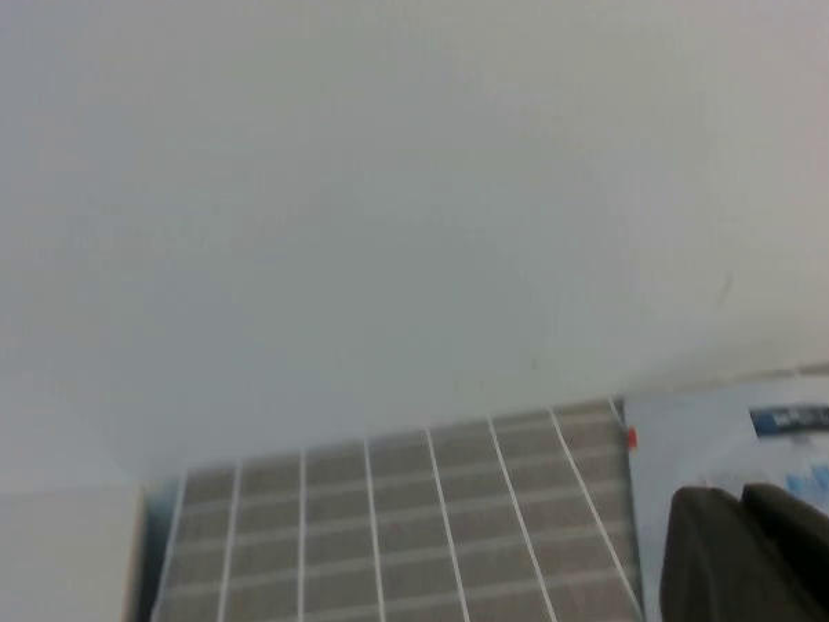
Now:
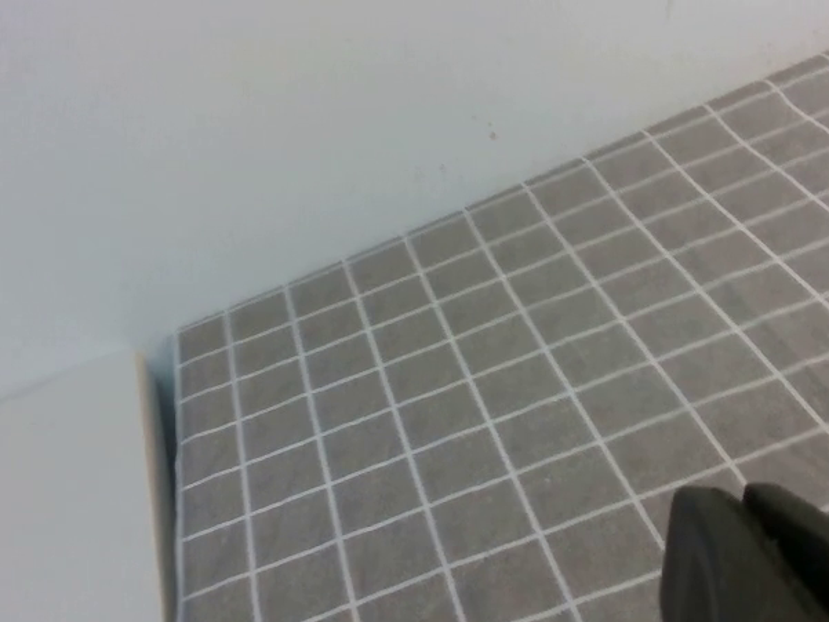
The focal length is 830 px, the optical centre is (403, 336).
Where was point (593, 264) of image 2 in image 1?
[603, 512]
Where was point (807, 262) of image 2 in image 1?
hidden
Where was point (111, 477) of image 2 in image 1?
[86, 608]
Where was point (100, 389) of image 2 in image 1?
[98, 509]
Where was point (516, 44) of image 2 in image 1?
[573, 291]
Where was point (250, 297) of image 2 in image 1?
[266, 452]
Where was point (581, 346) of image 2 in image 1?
[577, 598]
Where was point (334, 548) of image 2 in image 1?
out of view
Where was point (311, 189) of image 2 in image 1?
[352, 370]
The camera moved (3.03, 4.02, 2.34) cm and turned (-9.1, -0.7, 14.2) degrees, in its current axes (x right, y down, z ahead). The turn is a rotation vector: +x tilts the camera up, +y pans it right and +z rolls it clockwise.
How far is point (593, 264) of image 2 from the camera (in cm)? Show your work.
In image 1: (603, 512)
Lens distortion: small
With the camera's turn undone = (603, 512) rotated by (9.1, 0.7, -14.2) degrees = (631, 325)
Disparity in y = 325 − 264 = 61 px
Pixels from centre = 325 − 336 = -11 px
Depth = (focal length × move down − pixels from centre × move ahead) ÷ disparity = (830 × 4.02 − (-11) × 2.34) ÷ 61 = (3336.6 − (-25.74)) ÷ 61 = 3362.34 ÷ 61 = 55.1 cm
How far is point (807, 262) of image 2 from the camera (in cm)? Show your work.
In image 1: hidden, so can't triangulate
Depth ≈ 49.5 cm
